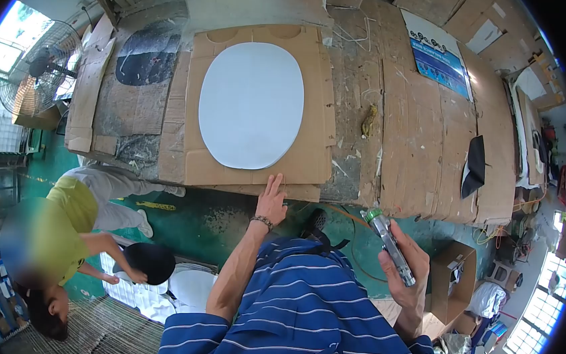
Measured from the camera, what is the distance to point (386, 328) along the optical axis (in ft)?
0.80

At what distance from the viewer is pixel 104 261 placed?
4.012 feet

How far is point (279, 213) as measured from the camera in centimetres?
57.4

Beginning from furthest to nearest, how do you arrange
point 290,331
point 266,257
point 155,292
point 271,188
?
1. point 155,292
2. point 271,188
3. point 266,257
4. point 290,331

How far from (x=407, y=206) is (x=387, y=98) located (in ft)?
1.49

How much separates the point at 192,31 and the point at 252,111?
490 mm

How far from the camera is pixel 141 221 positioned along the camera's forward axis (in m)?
1.33

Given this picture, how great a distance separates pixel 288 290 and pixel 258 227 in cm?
19.2

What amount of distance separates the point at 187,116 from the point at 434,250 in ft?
6.92

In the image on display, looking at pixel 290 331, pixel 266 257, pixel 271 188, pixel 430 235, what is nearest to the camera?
pixel 290 331

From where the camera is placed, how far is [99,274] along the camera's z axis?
747mm

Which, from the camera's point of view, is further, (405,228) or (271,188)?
(405,228)

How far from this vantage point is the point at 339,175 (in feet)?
2.35

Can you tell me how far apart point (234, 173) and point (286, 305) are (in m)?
0.46

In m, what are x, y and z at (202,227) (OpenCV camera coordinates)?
(-0.600, 0.377, 1.418)

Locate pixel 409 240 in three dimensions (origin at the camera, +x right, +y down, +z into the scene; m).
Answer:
(0.188, 0.090, 0.250)

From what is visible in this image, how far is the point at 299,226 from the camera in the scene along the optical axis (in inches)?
54.52

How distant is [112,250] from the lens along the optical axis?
568 millimetres

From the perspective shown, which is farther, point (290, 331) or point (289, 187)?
point (289, 187)

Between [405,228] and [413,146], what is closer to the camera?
[413,146]

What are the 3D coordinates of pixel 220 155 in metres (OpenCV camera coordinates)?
(-0.201, -0.072, 0.644)

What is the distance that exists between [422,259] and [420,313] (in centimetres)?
11.5

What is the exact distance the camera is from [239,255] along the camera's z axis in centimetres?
44.8
